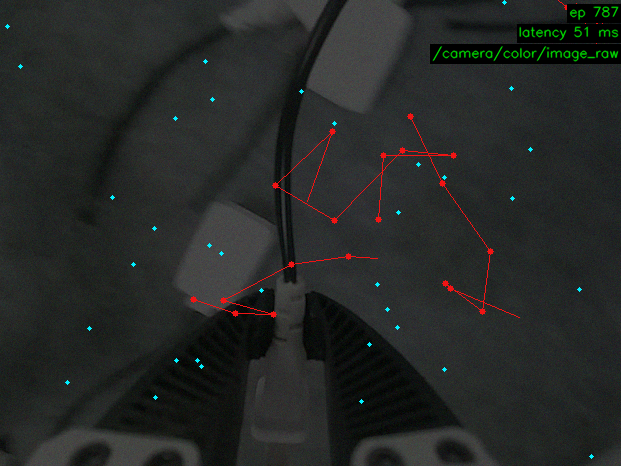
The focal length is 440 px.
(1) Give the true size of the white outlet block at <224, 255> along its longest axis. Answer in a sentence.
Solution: It measures roughly 6.0 cm.
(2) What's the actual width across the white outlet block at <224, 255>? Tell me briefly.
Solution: Roughly 3.9 cm.
